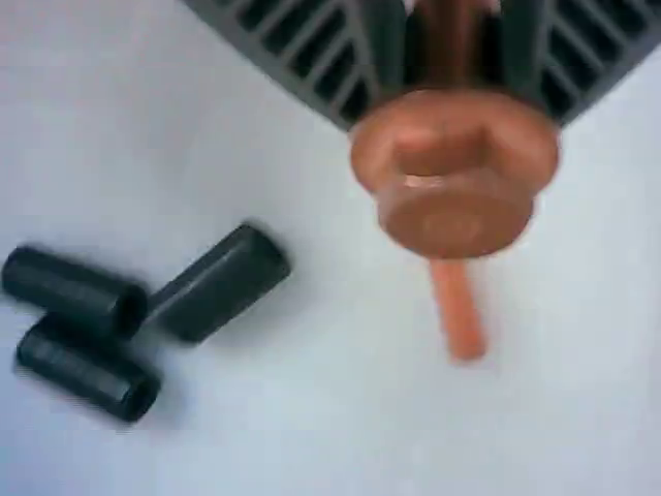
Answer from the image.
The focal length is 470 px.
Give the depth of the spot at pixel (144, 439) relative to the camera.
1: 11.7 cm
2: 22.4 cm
2
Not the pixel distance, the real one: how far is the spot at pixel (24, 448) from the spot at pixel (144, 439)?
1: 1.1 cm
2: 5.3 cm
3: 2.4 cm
2
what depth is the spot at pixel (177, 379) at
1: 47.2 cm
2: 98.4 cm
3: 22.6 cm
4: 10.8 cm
3
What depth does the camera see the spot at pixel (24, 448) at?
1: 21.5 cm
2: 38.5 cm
1
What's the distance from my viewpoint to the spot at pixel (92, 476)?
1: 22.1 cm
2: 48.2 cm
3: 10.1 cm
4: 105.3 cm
1
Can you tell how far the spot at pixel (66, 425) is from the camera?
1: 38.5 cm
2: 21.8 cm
2
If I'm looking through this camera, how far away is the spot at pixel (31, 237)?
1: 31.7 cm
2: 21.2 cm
2
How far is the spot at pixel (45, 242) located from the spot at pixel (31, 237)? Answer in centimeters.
0.6 cm
